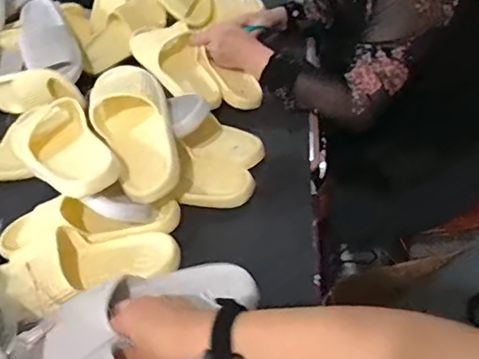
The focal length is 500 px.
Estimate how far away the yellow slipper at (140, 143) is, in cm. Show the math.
Opposite edges: (107, 70), (168, 195)
Real size across the view ≈ 20.3 cm
Size in pixels = √((168 - 107)² + (195 - 70)²) = 139 px
Depth = focal length × real size / size in pixels = 500 × 20.3 / 139 = 73.0 cm
